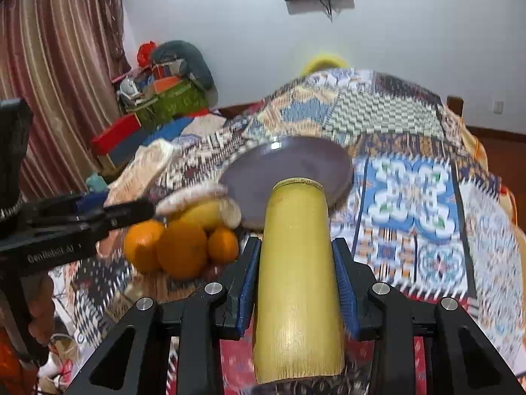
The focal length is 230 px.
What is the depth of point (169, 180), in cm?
36.8
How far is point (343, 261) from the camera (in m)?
0.097
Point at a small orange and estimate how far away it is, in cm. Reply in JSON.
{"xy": [222, 245], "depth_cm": 22.9}
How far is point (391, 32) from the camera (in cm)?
106.5
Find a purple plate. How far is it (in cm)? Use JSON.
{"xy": [289, 157], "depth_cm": 36.2}
